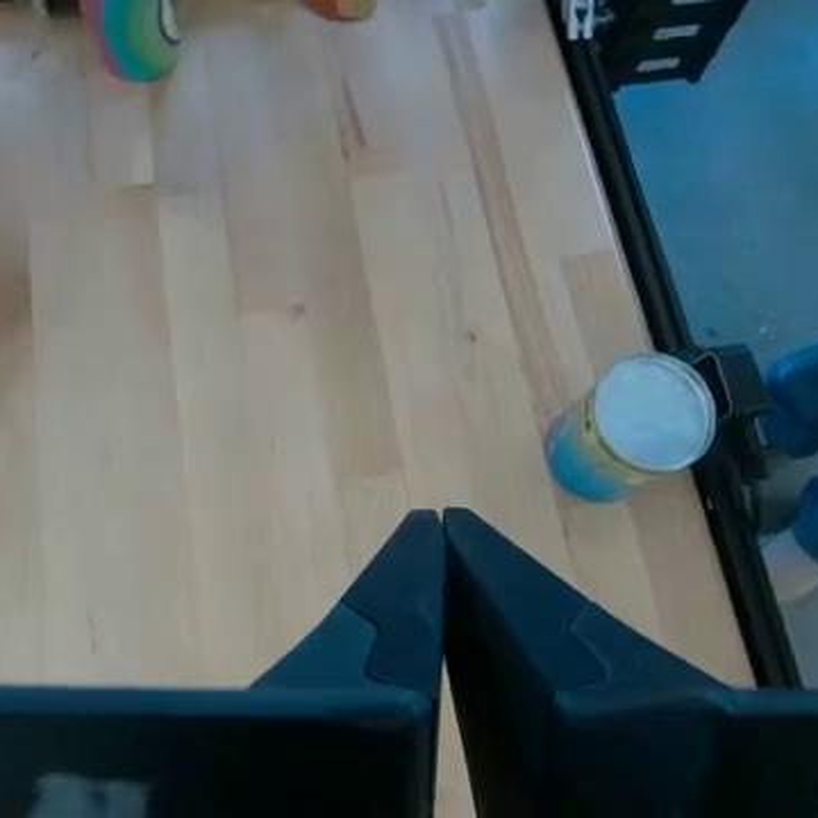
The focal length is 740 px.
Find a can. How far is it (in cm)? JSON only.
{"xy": [635, 432], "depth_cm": 39.3}
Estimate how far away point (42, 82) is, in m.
0.565
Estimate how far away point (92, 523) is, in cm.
46.8
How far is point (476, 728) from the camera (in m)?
0.082
